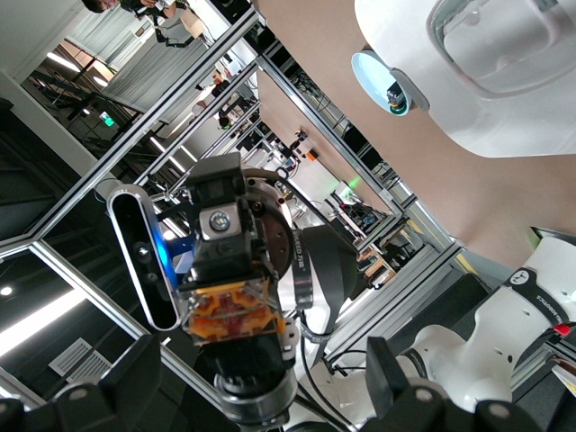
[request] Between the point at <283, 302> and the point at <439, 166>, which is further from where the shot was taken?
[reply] The point at <439, 166>, I'd say.
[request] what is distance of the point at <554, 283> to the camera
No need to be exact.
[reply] Around 68cm.
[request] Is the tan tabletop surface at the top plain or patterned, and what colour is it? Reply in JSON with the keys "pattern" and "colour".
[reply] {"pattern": "plain", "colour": "tan"}
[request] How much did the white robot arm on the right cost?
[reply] Can't tell from the photo
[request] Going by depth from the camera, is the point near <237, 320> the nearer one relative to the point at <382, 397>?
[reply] no
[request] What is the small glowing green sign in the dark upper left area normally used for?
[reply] Marking an emergency exit
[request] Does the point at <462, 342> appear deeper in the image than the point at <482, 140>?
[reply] yes
